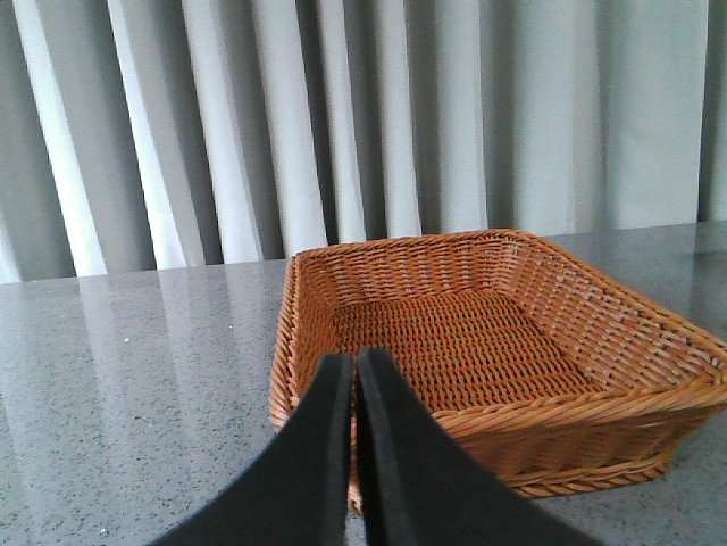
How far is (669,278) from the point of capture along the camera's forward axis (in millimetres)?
596

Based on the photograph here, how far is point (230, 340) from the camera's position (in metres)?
0.519

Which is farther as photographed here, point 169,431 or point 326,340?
point 326,340

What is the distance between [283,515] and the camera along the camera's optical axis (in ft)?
0.201

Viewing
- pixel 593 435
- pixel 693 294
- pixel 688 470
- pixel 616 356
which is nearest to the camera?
pixel 593 435

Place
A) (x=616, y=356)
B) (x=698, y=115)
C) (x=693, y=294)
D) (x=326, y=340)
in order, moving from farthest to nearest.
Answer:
(x=698, y=115)
(x=693, y=294)
(x=326, y=340)
(x=616, y=356)

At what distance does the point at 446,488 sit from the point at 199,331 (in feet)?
1.687

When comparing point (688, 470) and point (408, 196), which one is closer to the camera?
point (688, 470)

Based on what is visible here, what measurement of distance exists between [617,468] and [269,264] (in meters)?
0.547

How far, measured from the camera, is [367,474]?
8.8cm

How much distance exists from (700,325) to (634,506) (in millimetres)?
254

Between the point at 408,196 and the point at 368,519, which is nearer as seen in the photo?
the point at 368,519

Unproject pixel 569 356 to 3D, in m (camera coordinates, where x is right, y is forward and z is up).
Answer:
(0.150, 0.410, -0.079)

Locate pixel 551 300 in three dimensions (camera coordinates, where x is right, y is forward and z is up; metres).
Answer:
(0.155, 0.462, -0.044)

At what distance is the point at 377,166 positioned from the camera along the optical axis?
31.20 inches

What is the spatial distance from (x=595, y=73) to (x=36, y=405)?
724 millimetres

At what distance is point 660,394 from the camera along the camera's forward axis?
9.95 inches

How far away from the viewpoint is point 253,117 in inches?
29.95

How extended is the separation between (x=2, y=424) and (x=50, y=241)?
459mm

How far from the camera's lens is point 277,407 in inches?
10.41

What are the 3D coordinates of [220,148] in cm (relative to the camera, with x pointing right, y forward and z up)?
(-19.0, 73.9, 13.1)

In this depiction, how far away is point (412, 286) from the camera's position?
55.8 centimetres

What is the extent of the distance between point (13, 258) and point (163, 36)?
368mm
